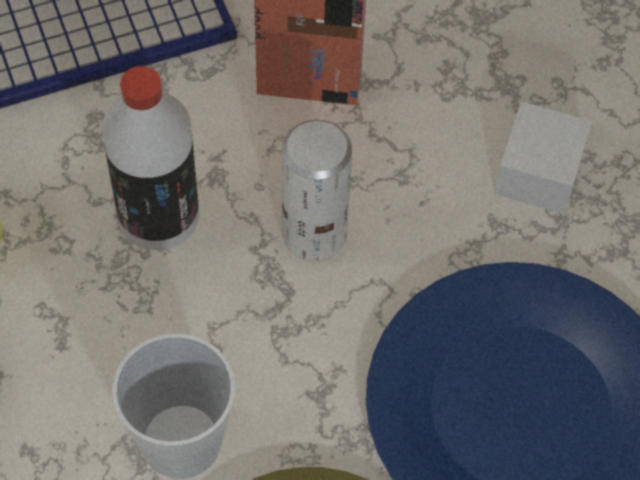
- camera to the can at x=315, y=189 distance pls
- 1.24 meters
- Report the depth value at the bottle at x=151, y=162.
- 1.22 meters
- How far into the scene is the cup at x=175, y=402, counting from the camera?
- 1.26 meters
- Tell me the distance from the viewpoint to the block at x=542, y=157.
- 1.34 meters
